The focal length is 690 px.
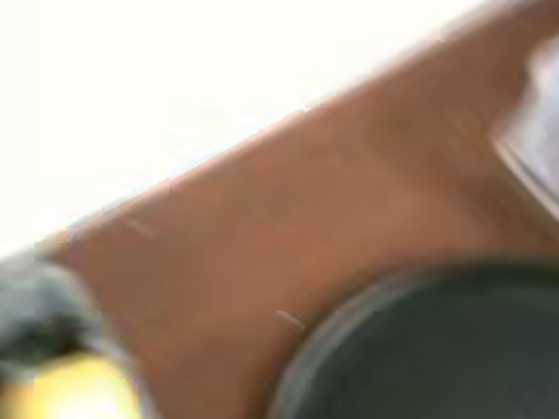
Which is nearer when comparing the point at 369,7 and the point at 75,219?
the point at 75,219

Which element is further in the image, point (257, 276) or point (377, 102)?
point (377, 102)

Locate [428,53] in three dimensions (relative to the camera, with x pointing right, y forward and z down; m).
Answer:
(0.127, 0.631, -0.136)

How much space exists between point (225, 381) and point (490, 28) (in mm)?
395

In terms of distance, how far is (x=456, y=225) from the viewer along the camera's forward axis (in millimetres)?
550

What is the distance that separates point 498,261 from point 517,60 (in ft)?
0.659

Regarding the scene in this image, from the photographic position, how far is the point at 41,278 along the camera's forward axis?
409 mm

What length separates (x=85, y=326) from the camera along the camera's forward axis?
41.5cm

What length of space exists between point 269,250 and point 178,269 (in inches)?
2.81

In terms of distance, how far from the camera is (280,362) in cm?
49.1

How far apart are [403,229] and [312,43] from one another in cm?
18.1

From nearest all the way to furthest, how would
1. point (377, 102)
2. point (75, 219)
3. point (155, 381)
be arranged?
point (155, 381)
point (75, 219)
point (377, 102)

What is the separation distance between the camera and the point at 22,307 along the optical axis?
41.8 centimetres

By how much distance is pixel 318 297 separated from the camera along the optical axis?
0.517 metres

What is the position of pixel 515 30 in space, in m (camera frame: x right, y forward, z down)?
(0.204, 0.646, -0.158)

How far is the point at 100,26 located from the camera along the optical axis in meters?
0.445

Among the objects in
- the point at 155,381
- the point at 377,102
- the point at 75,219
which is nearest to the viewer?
the point at 155,381

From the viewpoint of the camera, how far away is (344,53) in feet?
2.051

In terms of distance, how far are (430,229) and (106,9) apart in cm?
29.0

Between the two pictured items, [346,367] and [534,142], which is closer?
[346,367]

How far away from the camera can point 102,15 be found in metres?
0.438

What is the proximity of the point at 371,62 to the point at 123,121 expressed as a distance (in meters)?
0.229

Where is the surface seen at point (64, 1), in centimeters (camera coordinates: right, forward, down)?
(-13.3, 41.1, -12.9)
